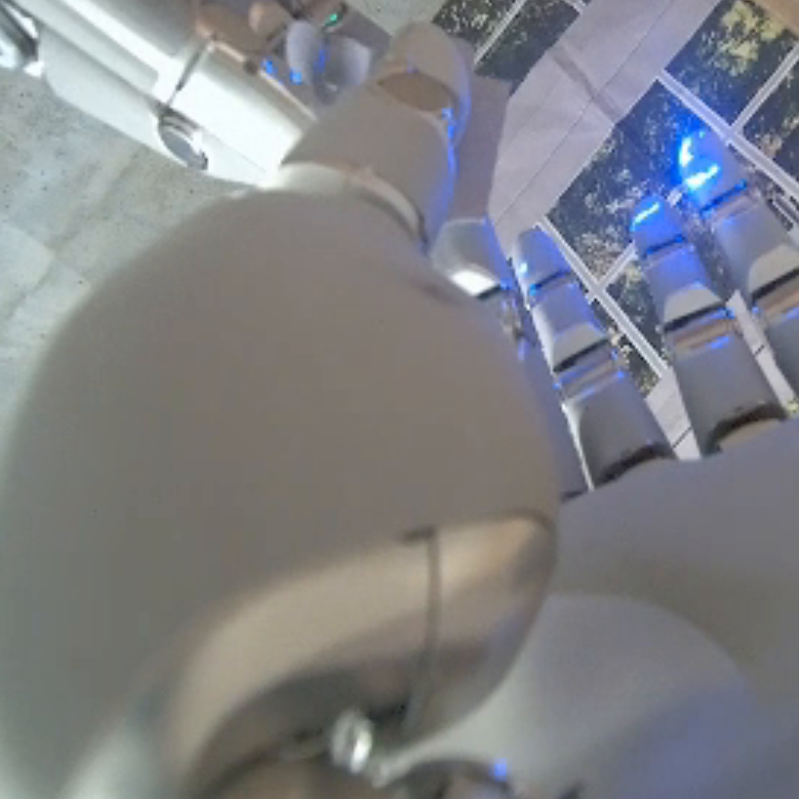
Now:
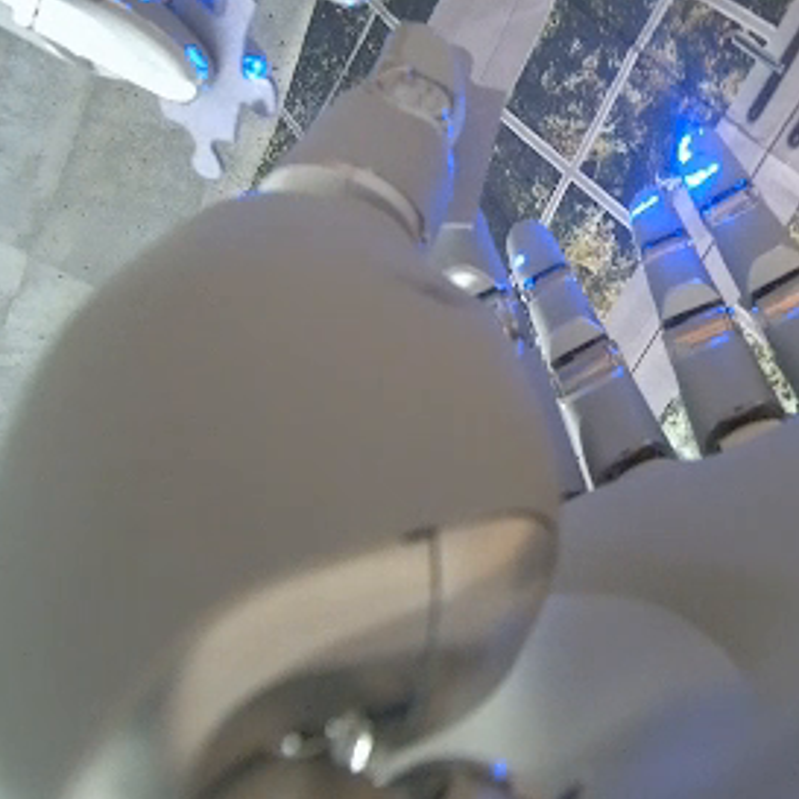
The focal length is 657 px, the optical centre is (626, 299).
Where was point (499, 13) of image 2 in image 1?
[556, 129]
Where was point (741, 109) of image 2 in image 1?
hidden
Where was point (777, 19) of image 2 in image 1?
out of view
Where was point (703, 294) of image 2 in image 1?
on the gripper
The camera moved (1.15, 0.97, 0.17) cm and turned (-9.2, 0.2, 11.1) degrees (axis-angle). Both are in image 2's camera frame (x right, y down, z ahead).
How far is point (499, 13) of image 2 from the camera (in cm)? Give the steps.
Same point in image 1: (556, 129)
Lens distortion: small, but non-square pixels can throw off triangulation
Depth by eye ≈ 71.8 cm
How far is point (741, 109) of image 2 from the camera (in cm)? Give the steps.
Same point in image 1: hidden, so can't triangulate
Depth by eye ≈ 57.9 cm
